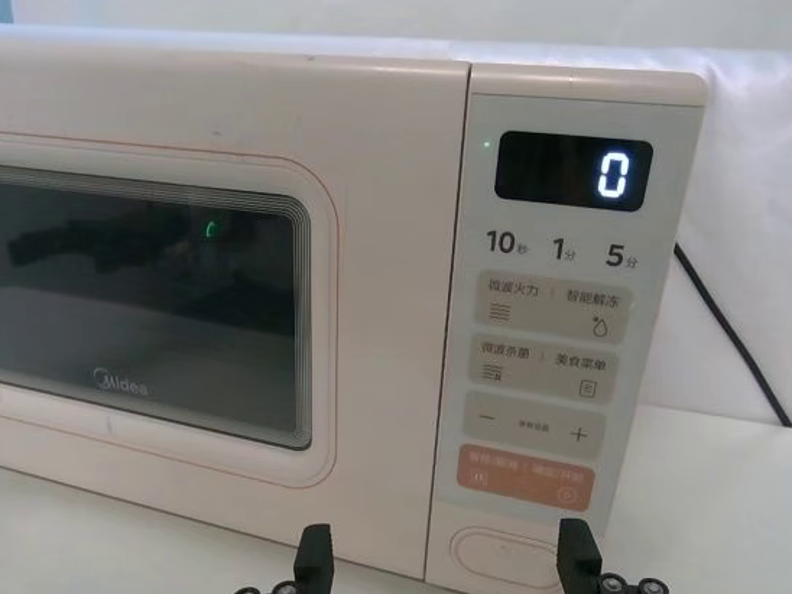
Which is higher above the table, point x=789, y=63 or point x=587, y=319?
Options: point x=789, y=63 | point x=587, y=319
point x=789, y=63
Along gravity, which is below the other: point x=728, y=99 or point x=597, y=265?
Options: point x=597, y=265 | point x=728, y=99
point x=597, y=265
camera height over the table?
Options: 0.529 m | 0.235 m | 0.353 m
0.235 m
